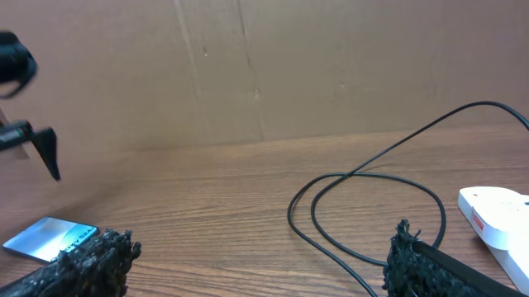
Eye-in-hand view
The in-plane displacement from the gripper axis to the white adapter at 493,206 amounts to 23.9 cm to the right and 10.0 cm down.
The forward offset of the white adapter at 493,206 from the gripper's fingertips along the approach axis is 15.6 cm.
